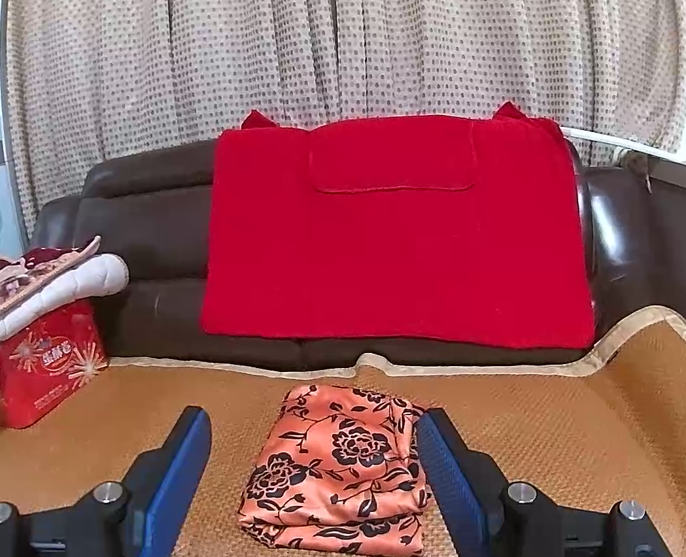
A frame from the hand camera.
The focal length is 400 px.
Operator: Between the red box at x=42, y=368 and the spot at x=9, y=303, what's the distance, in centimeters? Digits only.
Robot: 17.1
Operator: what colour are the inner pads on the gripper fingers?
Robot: Blue
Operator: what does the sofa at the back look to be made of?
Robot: It looks like leather or imitation leather.
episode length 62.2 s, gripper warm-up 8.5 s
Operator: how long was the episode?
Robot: The episode was 62.2 s long.
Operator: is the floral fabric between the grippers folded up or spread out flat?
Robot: It's folded up into a compact bundle.
